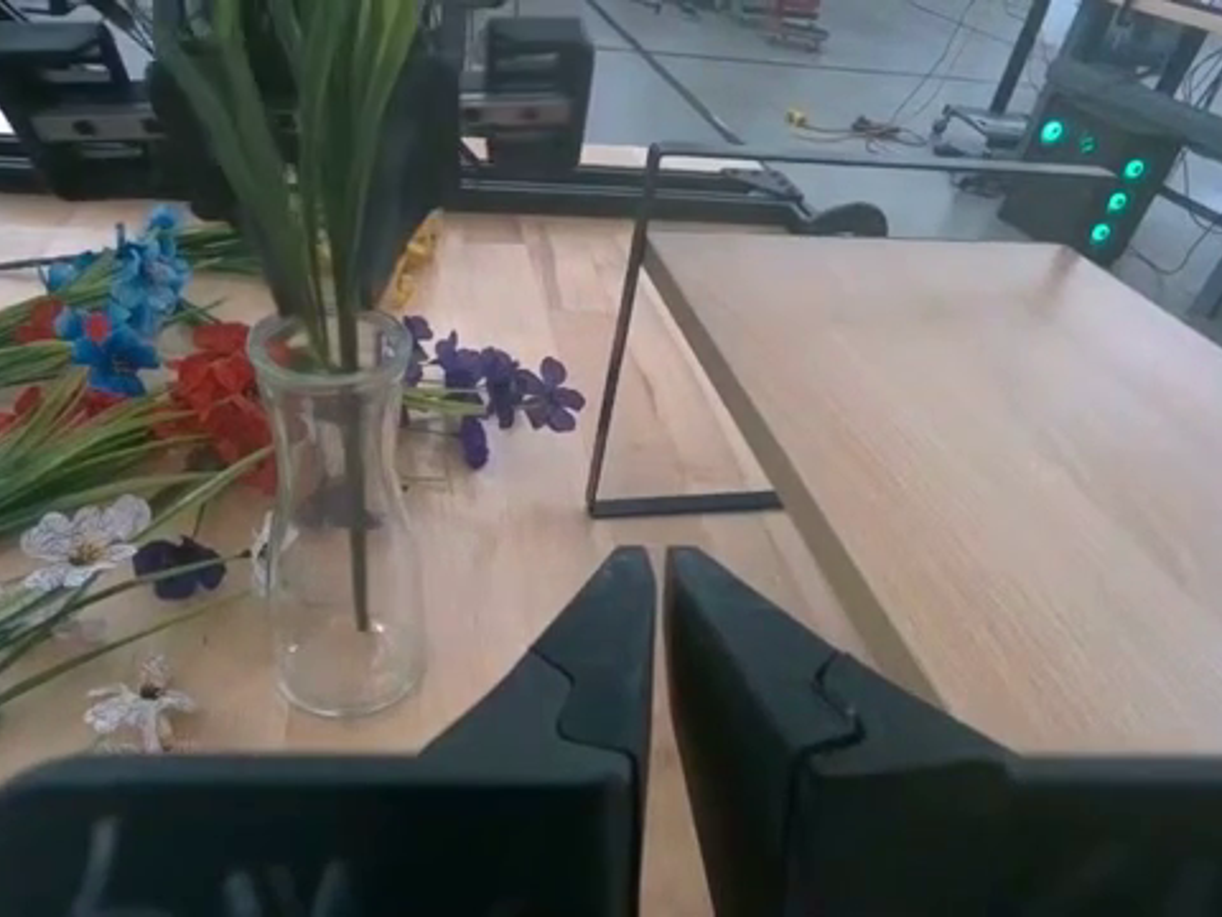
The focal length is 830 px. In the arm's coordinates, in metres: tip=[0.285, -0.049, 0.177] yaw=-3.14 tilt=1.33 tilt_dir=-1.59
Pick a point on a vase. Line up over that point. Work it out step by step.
Vase: at (339, 564)
Spot straight below the gripper: (616, 779)
Offset right in the image: about -0.079 m
Offset up in the image: about 0.125 m
Image right, in the arm's axes = (cos(yaw), sin(yaw)) = (cos(-3.14), sin(-3.14)) = (-1.000, -0.002)
Image up, in the arm's axes = (-sin(yaw), cos(yaw)) = (0.002, -1.000)
Move = offset right * image right + offset up * image up = -0.079 * (-1.000, -0.002) + 0.125 * (0.002, -1.000) = (0.079, -0.125) m
Goal = tip + move = (0.285, -0.049) + (0.079, -0.125) = (0.364, -0.174) m
Length of the move = sqrt(0.079^2 + (-0.125)^2) = 0.148 m
Already lined up (within 0.02 m)? 0.148 >= 0.02, so no
